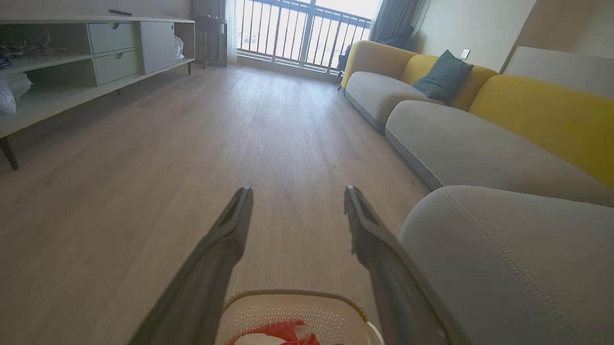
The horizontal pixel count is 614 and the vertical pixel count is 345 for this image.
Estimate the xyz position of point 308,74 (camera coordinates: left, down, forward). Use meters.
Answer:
(-0.047, -1.263, 3.283)

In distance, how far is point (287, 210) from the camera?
0.90m

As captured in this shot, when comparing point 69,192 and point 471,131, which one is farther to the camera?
point 471,131

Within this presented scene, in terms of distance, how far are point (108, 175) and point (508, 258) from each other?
1.20m

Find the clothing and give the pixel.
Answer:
(278, 335)

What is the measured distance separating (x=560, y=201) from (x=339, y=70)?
9.362 feet

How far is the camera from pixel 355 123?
1944 mm

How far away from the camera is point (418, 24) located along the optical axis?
2.79 meters

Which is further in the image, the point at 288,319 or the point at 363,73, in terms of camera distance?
the point at 363,73

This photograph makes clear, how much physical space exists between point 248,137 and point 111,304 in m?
0.97

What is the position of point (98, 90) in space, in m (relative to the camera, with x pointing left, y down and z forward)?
(0.985, -0.357, 1.087)

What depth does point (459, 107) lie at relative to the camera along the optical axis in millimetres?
1679

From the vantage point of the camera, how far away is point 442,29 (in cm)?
238.5

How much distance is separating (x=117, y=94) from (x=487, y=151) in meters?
2.08

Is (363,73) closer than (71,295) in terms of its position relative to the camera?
No

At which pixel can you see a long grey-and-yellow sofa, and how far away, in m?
(480, 143), 0.981 m

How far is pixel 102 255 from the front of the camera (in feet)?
1.99

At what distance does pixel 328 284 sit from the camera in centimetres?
66.9

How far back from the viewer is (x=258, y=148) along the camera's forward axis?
1276 millimetres
